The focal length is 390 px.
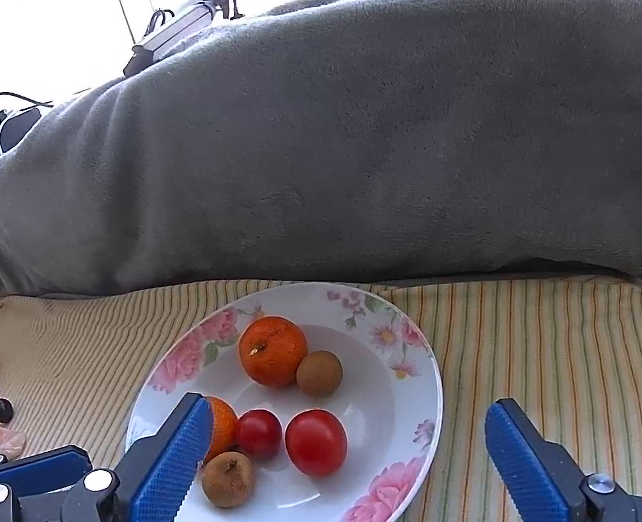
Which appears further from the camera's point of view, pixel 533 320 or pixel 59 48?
pixel 59 48

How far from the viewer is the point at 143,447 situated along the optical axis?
0.268ft

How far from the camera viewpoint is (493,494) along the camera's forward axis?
0.471ft

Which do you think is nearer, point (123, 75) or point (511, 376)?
point (511, 376)

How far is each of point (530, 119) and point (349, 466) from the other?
7.86 inches

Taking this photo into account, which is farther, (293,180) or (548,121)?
(293,180)

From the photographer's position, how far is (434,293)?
0.236m

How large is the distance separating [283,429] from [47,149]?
0.282 m

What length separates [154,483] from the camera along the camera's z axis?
0.234ft

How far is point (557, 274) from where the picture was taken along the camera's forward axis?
8.59 inches

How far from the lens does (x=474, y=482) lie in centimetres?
15.1

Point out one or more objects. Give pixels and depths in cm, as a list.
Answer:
- grey blanket [375,148]: 21.5 cm
- cloth [535,353]: 19.0 cm
- white plate [411,404]: 17.4 cm

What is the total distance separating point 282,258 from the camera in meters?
0.292

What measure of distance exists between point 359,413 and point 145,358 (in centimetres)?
18.4

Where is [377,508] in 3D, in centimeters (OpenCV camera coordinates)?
(2.2, 10.0, 13.6)

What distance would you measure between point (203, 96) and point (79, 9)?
3.001ft

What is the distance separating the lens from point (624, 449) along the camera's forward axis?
0.131 metres

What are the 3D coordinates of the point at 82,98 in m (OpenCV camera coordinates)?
(-0.185, -0.129, 0.246)
